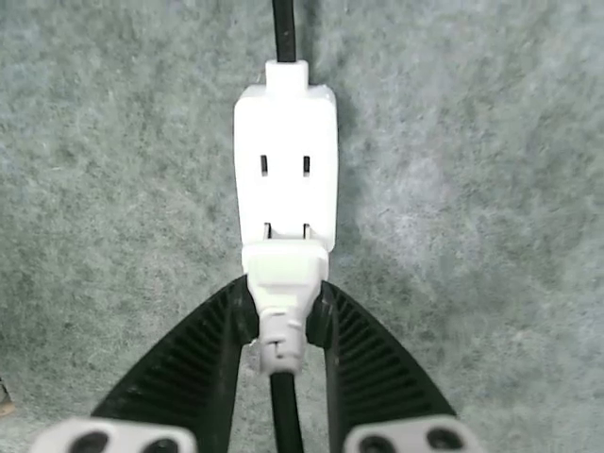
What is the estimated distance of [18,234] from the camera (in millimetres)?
163

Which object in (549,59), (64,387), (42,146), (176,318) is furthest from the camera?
(64,387)

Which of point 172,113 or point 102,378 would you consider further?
point 102,378

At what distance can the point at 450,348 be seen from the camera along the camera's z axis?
16.9 cm

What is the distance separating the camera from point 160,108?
136mm

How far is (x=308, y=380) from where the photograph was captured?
7.26 inches

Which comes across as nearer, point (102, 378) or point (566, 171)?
point (566, 171)

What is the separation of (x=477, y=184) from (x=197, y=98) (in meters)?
0.093

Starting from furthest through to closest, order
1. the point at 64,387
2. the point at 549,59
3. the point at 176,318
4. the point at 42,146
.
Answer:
the point at 64,387, the point at 176,318, the point at 42,146, the point at 549,59

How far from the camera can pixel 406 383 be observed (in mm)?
89

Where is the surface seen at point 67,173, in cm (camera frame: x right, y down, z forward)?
(-8.5, -1.9, 15.0)

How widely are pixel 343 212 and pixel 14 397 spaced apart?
7.45 inches

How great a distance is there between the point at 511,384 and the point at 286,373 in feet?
0.372

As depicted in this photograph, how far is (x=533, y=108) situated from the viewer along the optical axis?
4.94 inches

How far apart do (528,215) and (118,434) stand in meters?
0.131

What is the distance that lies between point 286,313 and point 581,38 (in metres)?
0.111

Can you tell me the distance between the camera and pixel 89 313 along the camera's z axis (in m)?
0.178

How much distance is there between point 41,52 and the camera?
13.1 centimetres

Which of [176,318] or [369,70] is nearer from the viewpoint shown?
[369,70]

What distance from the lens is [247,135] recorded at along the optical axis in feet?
0.393

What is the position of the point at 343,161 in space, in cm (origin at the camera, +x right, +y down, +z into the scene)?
(1.1, -2.1, 13.9)

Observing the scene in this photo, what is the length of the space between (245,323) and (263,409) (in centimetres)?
10.1

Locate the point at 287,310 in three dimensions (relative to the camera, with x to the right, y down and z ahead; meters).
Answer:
(-0.006, 0.023, 0.116)
